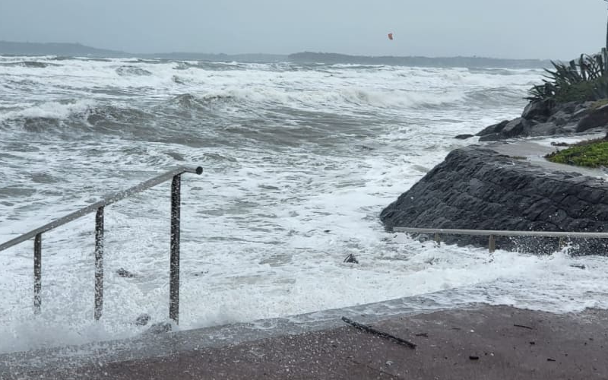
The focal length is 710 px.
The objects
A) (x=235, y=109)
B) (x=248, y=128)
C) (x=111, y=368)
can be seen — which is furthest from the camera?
(x=235, y=109)

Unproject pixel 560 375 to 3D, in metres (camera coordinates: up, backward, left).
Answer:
(-1.05, -4.08, -1.45)

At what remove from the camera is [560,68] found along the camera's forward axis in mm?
24476

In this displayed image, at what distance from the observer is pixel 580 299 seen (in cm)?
534

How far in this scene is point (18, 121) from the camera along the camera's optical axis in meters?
22.7

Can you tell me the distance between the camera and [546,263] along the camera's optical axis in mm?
6310

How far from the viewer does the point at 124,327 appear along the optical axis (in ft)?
15.8

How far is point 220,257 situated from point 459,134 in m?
15.6

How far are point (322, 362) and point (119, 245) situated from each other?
20.4ft

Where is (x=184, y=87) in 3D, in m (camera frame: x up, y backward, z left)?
(6.12, -42.05, 7.11)

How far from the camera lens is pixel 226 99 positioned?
32211mm

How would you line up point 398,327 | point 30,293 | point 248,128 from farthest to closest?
1. point 248,128
2. point 30,293
3. point 398,327

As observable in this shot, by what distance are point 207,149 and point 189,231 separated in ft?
30.3

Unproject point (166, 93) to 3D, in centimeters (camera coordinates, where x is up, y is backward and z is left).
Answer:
(521, -3805, 737)

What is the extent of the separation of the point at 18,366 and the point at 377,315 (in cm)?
231

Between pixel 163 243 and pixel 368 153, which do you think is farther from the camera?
pixel 368 153

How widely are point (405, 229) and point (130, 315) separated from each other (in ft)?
12.0

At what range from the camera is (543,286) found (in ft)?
18.6

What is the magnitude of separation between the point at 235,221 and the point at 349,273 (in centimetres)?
355

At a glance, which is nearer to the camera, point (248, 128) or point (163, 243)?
point (163, 243)

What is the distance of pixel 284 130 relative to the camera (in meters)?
24.2

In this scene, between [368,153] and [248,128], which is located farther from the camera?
[248,128]

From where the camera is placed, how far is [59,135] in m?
21.6
